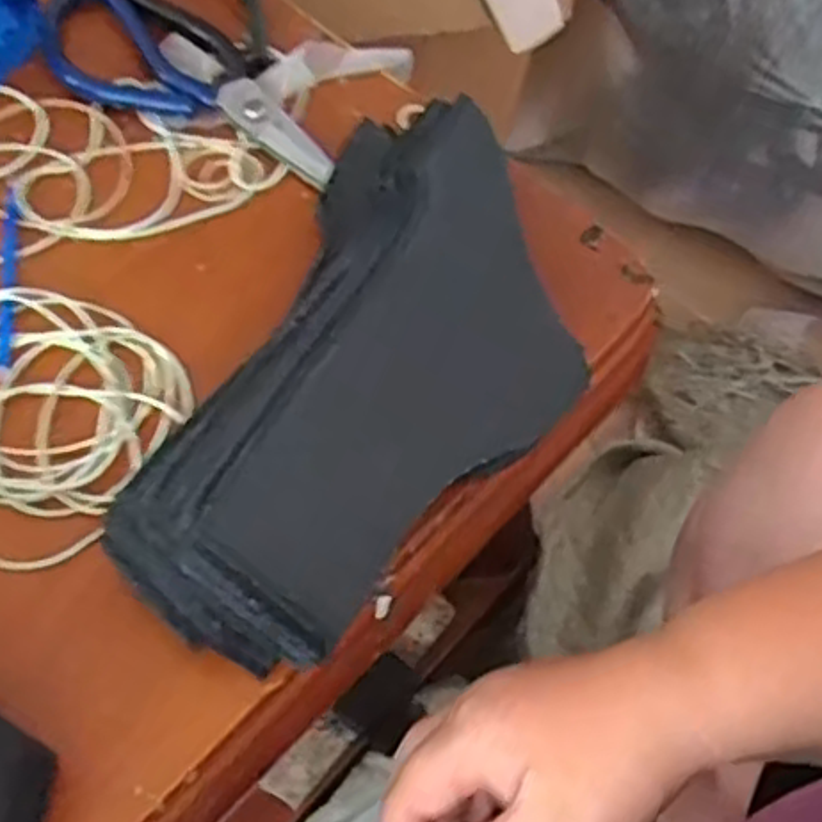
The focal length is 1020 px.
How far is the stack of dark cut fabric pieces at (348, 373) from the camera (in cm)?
39.1
